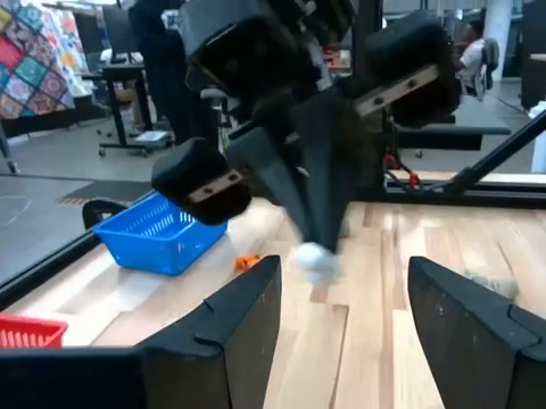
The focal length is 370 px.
Would you say the surface at 21,200 lies more than 500 centimeters from where the camera is?
Answer:
nope
Which of the surface at 16,40 and the surface at 193,282 is the camera farther from?
Answer:
the surface at 16,40
please estimate depth for the surface at 157,309
No need to be exact.
Answer:
approximately 40 centimeters
Which of the two, the surface at 39,56 or the surface at 489,250, is further from the camera?
Answer:
the surface at 39,56
Measure how far the surface at 16,40 and the surface at 489,250 are from each other. No need to be exact.
Answer:
approximately 589 centimeters
What depth would a depth sensor at the camera report for the surface at 360,387? No need to be exact.
Answer:
approximately 28 centimeters
Measure the straight-line distance from the surface at 39,56 to the surface at 360,387. No need to be exact.
Answer:
approximately 600 centimeters
Distance between the surface at 157,309 and the surface at 193,282 please
No need to be exact.
Answer:
approximately 5 centimeters
